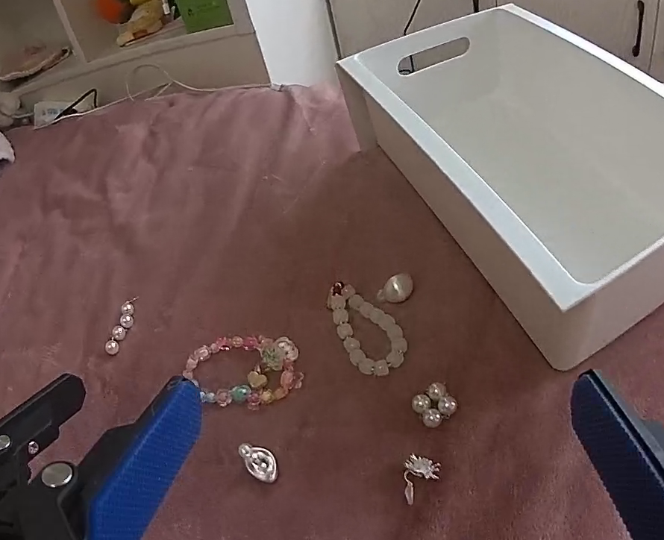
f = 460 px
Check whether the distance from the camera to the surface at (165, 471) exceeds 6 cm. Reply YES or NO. YES
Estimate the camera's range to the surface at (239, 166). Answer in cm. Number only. 47.0
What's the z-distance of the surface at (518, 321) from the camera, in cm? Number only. 28.2
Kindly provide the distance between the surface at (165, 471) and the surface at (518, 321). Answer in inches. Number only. 9.7
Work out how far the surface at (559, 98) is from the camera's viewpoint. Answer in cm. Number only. 34.8
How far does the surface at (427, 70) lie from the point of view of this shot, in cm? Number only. 39.5
